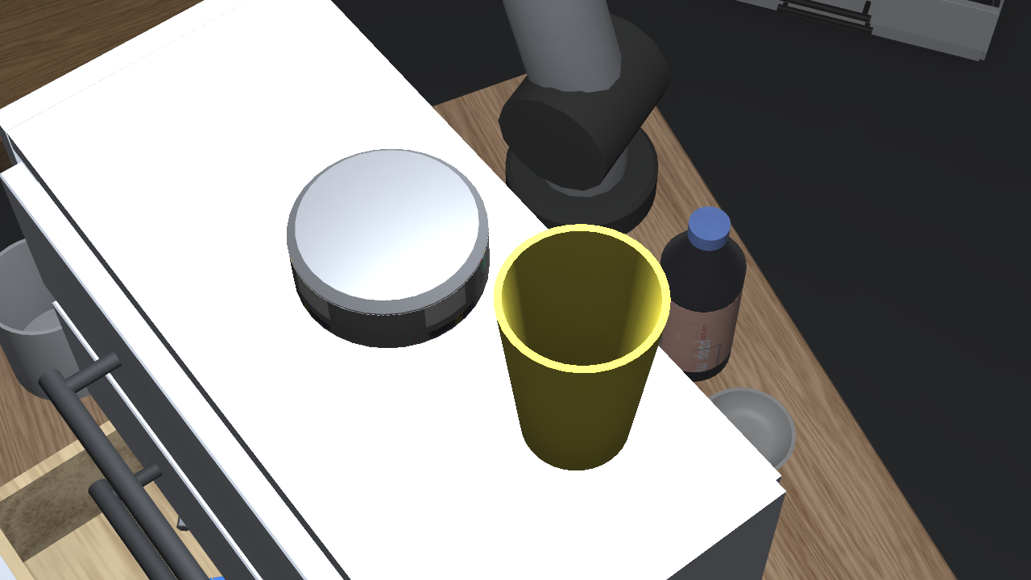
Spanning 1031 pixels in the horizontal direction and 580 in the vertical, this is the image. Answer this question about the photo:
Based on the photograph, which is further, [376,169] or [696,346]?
[696,346]

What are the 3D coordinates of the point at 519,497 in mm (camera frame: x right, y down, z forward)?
(2, 83, 705)

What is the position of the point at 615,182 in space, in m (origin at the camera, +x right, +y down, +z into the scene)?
(0.082, -0.088, 1.444)

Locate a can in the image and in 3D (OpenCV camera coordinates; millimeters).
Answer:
[389,247], at (-52, -18, 729)

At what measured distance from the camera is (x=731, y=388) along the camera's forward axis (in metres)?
1.361

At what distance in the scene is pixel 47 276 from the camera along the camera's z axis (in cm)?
86.3

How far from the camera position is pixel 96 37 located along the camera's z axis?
2.203 metres

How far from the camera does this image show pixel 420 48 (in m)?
2.794

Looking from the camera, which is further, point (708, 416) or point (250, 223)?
point (250, 223)

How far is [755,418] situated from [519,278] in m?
0.729

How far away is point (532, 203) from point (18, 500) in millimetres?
563

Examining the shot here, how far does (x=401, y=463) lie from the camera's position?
714mm

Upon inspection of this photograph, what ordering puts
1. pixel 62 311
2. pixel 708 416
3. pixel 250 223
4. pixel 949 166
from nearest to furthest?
pixel 708 416, pixel 250 223, pixel 62 311, pixel 949 166

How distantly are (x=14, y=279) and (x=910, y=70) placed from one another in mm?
1762

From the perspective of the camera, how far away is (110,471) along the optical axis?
0.776m

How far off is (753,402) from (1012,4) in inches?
66.69

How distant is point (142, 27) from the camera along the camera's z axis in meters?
2.211

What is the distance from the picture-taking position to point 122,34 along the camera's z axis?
2.205m
